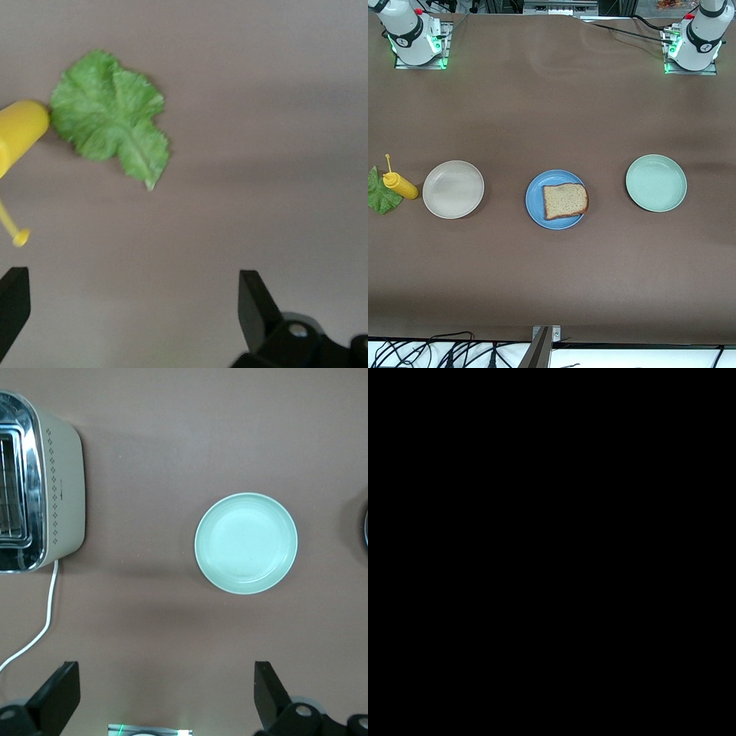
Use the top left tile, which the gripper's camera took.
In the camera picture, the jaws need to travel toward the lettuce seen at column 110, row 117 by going up.
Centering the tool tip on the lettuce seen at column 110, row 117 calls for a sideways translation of 0.043 m to the left.
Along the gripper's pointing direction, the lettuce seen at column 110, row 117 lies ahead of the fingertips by 0.251 m.
